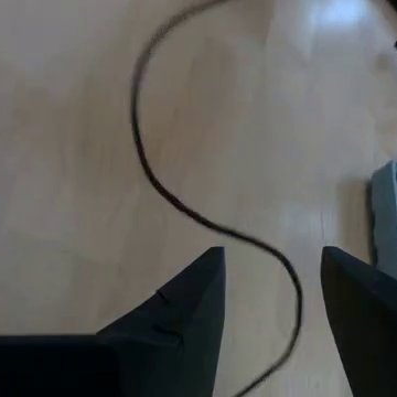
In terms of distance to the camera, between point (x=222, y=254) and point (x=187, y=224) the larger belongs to point (x=187, y=224).
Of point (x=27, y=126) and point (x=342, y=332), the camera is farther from point (x=27, y=126).
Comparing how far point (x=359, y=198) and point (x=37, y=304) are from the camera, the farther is point (x=359, y=198).
